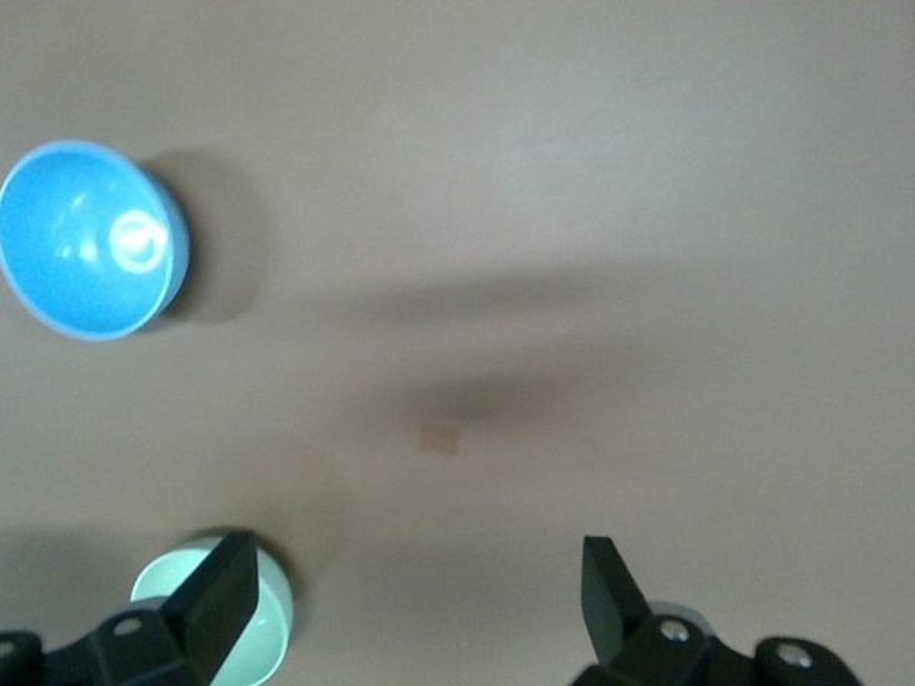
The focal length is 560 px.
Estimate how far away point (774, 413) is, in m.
0.41
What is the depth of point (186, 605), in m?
0.11
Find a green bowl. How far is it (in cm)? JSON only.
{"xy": [260, 633], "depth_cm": 46.1}
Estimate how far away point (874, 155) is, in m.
0.36
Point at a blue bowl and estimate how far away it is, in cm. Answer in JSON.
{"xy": [87, 235], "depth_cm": 41.3}
